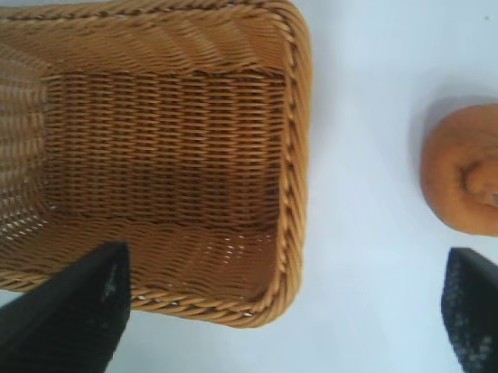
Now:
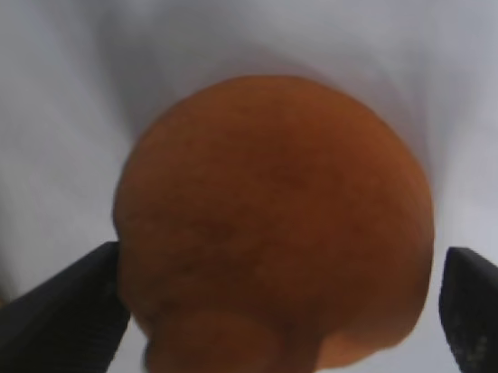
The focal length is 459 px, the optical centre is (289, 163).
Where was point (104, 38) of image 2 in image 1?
[429, 75]
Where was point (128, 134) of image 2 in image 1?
[420, 119]
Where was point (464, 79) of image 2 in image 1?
out of view
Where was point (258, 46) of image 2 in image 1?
out of view
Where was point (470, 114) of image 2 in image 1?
out of view
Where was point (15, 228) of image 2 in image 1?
[330, 152]
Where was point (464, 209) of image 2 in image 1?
out of view
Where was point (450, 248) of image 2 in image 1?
on the gripper
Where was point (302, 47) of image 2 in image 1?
out of view
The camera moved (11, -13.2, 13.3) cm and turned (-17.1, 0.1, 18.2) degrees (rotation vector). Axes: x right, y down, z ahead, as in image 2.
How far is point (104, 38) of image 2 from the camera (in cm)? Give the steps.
Same point in image 1: (429, 75)
Lens distortion: small
Corrected for the turn = (429, 75) rotated by (17.1, -0.1, -18.2) degrees = (383, -125)
Shift in x = 383 - 104 = 279 px
Pixels from centre = 383 - 289 = 94 px
Depth = (focal length · move right - pixels from centre · move ahead) / shift = (459 · 11 - 94 · 13.3) / 279 = (5049 - 1250.2) / 279 = 3798.8 / 279 = 13.6 cm
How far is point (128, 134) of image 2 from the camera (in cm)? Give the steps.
Same point in image 1: (420, 119)
Lens distortion: small
Corrected for the turn = (420, 119) rotated by (17.1, -0.1, -18.2) degrees = (386, -69)
Shift in x = 386 - 128 = 258 px
Pixels from centre = 386 - 289 = 97 px
Depth = (focal length · move right - pixels from centre · move ahead) / shift = (459 · 11 - 97 · 13.3) / 258 = (5049 - 1290.1) / 258 = 3758.9 / 258 = 14.6 cm
